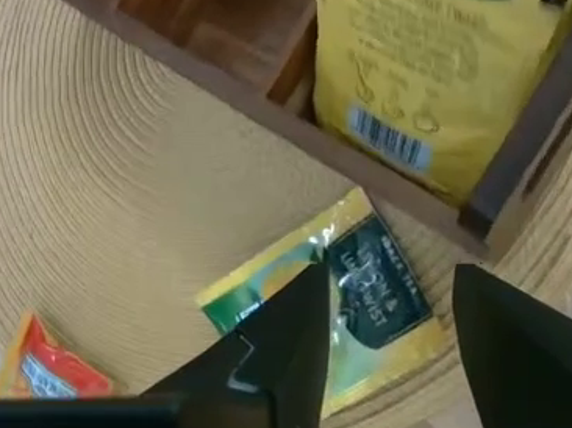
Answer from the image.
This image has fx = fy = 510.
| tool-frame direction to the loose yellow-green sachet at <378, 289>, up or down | down |
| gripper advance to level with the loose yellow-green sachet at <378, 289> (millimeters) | 64 |
